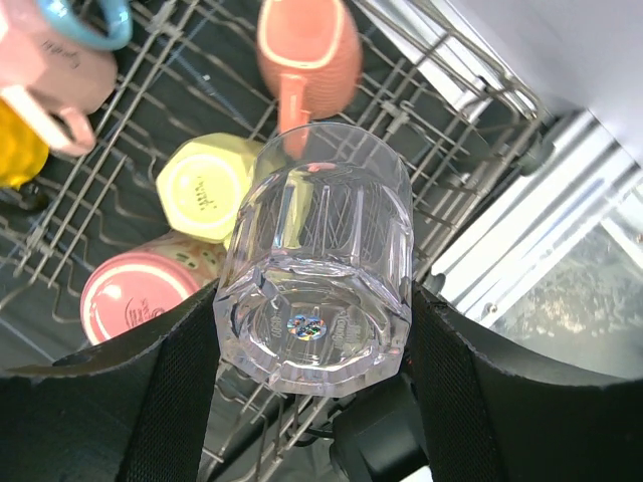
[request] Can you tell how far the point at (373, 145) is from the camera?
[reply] 16.6 cm or so.
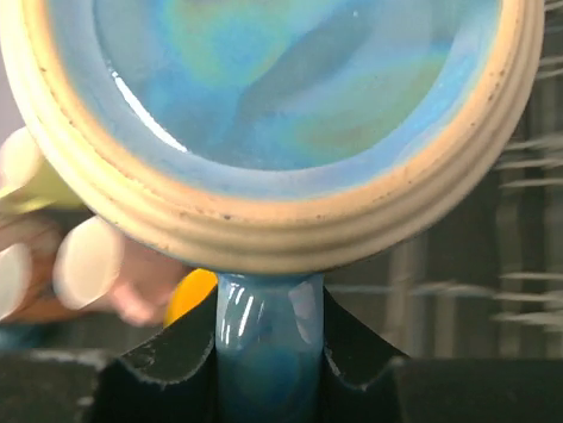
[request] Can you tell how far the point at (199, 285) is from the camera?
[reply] 38.6 cm or so.
